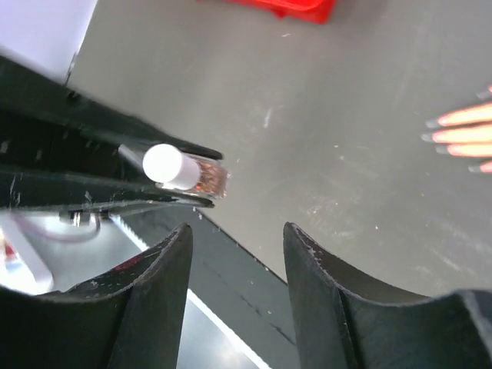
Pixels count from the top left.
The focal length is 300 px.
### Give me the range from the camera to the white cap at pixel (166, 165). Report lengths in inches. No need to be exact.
5 in

